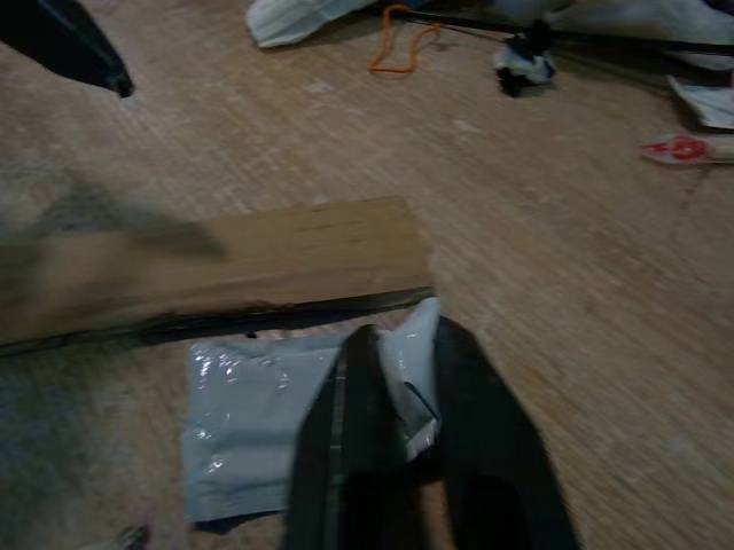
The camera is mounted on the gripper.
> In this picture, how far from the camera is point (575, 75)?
17.9 centimetres or so.
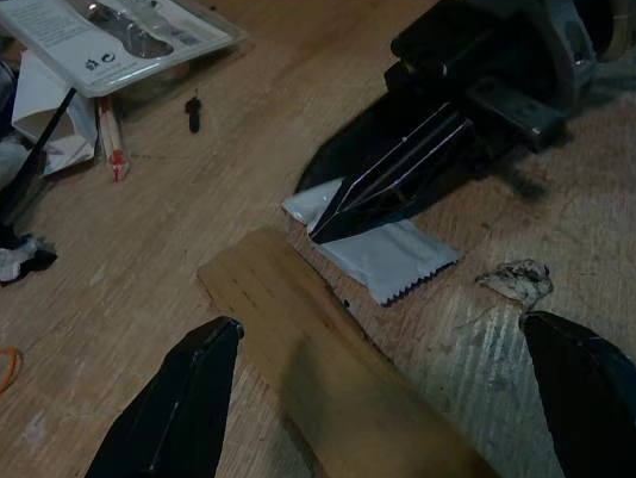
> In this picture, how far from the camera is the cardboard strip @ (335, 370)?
16.8 centimetres or so.
